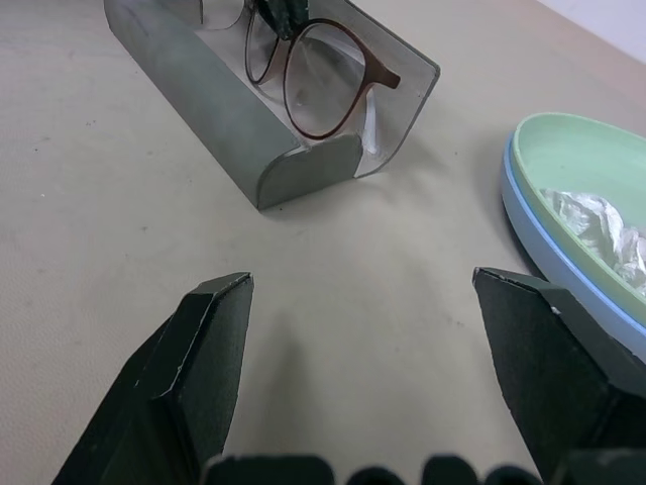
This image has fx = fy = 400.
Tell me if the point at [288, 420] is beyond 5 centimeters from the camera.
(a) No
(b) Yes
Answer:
(b)
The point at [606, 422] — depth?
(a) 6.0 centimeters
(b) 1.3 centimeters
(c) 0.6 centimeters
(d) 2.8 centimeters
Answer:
(a)
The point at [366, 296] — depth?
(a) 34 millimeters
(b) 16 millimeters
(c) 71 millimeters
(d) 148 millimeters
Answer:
(d)
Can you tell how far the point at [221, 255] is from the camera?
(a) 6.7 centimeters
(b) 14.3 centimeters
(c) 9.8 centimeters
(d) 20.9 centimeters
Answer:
(b)
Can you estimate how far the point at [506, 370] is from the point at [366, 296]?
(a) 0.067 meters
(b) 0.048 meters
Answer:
(a)
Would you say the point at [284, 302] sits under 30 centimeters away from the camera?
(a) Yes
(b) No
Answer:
(a)
